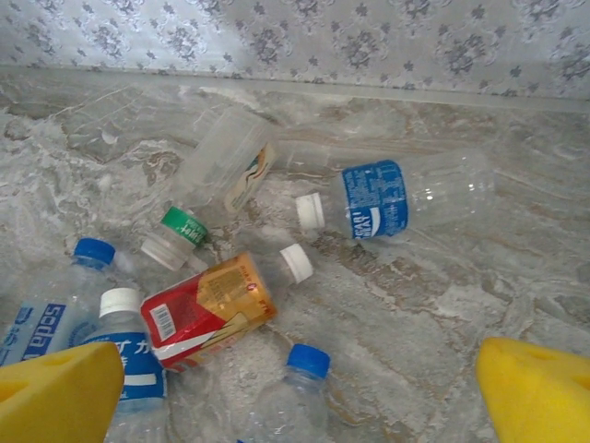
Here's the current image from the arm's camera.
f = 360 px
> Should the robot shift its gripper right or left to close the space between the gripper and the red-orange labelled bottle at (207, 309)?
left
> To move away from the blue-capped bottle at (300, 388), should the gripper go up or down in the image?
up
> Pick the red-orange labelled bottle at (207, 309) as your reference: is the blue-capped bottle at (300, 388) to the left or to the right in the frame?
right
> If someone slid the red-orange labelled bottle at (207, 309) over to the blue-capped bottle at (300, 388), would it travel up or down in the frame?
down
